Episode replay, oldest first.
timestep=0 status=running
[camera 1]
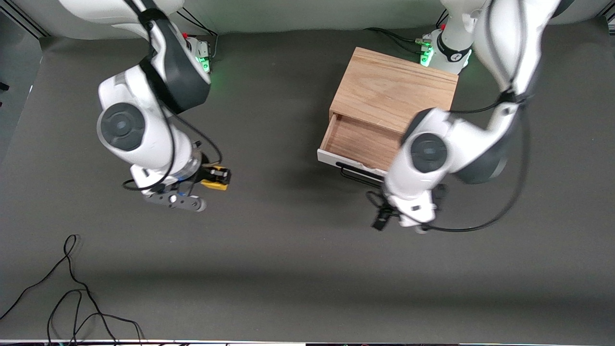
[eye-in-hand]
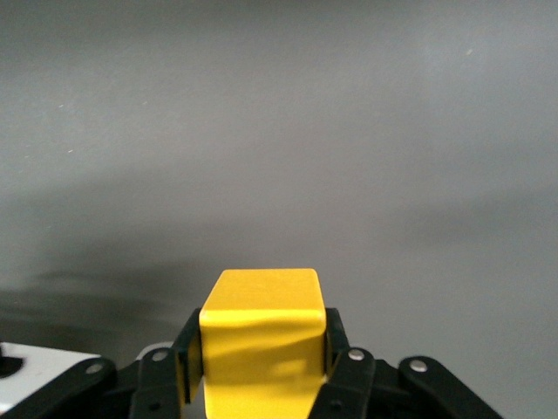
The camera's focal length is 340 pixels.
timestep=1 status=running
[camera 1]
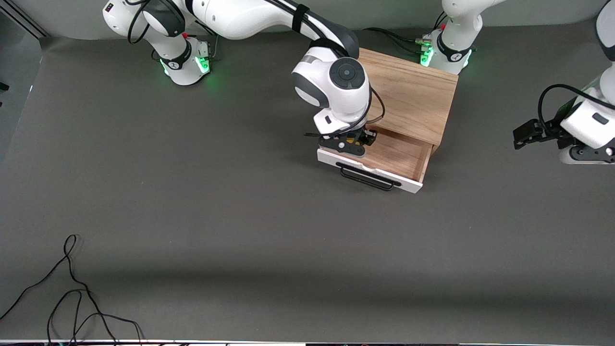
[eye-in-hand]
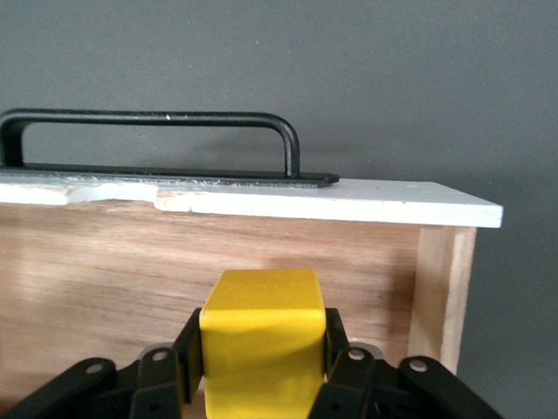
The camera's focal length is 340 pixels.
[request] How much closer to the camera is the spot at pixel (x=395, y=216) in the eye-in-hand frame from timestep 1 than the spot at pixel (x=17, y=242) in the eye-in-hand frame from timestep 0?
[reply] 330 mm
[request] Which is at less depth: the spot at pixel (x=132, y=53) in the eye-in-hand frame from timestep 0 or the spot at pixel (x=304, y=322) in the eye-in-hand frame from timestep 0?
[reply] the spot at pixel (x=304, y=322) in the eye-in-hand frame from timestep 0
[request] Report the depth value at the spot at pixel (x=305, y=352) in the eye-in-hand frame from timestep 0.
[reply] around 128 mm
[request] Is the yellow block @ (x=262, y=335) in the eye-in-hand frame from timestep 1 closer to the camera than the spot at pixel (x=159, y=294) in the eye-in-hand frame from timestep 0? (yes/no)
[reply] yes
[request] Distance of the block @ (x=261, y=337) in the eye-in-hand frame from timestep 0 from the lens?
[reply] around 127 mm
